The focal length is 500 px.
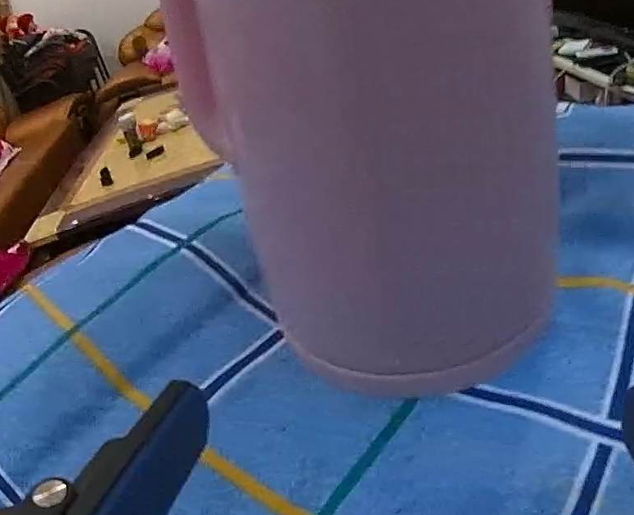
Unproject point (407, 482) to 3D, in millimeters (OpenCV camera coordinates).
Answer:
(29, 78, 158)

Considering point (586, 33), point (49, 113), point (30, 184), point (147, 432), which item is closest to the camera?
point (147, 432)

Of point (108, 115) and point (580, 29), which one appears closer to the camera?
point (580, 29)

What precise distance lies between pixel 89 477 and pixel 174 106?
2135 mm

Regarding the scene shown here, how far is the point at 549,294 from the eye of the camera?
193 mm

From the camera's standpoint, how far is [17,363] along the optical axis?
0.715ft

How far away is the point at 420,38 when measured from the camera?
123 millimetres

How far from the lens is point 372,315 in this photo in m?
0.176

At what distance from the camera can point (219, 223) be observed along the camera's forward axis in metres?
0.283

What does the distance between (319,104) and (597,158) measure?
0.179 metres

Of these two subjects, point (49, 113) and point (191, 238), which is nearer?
point (191, 238)

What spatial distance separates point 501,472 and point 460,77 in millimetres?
129

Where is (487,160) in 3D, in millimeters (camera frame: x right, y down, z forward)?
(52, -30, 146)

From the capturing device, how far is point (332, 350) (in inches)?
7.76

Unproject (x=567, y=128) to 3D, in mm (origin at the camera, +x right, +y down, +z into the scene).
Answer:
(142, -75, 256)

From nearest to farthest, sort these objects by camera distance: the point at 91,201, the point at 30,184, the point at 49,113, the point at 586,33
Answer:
the point at 91,201, the point at 586,33, the point at 30,184, the point at 49,113

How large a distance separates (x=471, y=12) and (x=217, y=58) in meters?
0.083

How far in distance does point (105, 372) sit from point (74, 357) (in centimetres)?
1.9

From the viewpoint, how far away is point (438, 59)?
126mm

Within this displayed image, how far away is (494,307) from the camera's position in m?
0.174

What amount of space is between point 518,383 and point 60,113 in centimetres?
320.3

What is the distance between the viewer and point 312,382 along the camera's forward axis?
209mm
